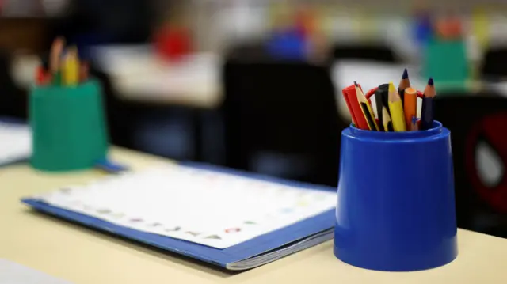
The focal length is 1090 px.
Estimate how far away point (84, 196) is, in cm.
107.2
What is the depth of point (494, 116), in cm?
131.6
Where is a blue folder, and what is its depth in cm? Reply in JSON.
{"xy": [229, 255], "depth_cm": 88.9}
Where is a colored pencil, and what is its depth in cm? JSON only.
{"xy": [428, 105], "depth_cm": 87.6}
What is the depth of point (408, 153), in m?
0.864
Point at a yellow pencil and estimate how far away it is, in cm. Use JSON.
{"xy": [396, 109], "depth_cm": 87.2}
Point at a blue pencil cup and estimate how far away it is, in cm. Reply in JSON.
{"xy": [396, 200], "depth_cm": 86.7}
